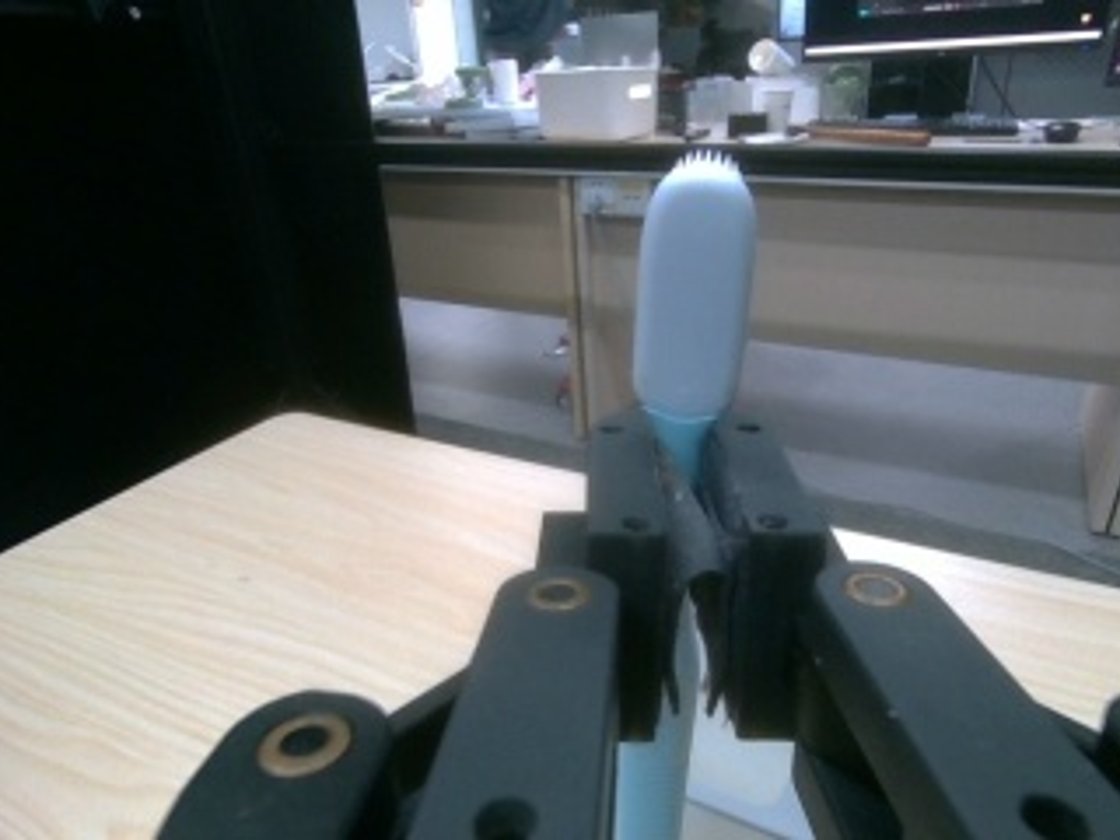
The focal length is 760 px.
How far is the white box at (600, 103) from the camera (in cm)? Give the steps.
True size ≈ 24.2 cm
Endpoints: (540, 103), (656, 103)
Size in pixels = 656 − 540 = 116 px
Distance = focal length × true size ÷ size in pixels = 760 × 24.2 ÷ 116 = 158.6 cm
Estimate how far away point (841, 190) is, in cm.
141.9
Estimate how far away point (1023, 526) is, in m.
1.526
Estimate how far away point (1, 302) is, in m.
1.070
